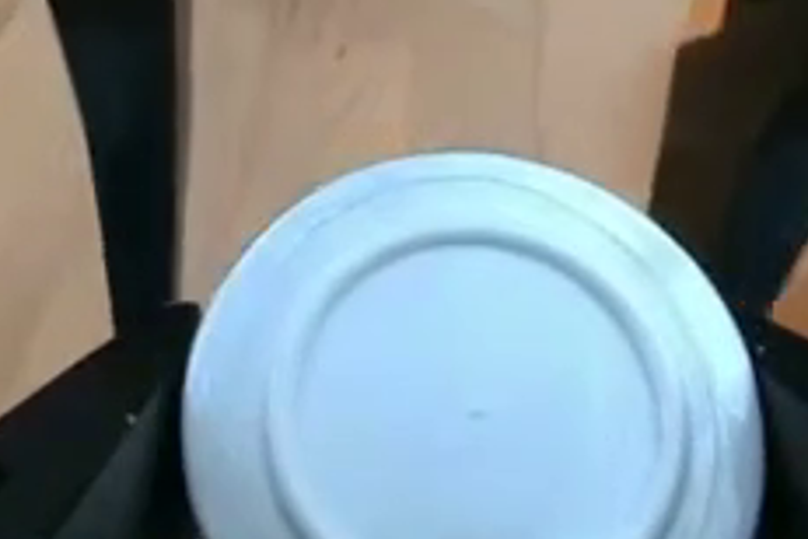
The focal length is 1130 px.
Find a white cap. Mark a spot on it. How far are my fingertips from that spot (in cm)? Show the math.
Where the fingertips would meet: pixel (441, 343), depth ≈ 10.9 cm
White cap: pixel (477, 407), depth ≈ 8.2 cm
Forward = object depth - fingertip depth = 8.2 - 10.9 = -2.7 cm
Right of the fingertips ≈ 0.0 cm
Down from the fingertips ≈ 0.0 cm
Total distance = √(forward² + right² + down²) = √((-2.7)² + 0.0² + 0.0²) = 2.7 cm
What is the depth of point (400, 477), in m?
0.080
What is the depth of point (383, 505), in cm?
7.9
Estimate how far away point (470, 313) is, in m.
0.085
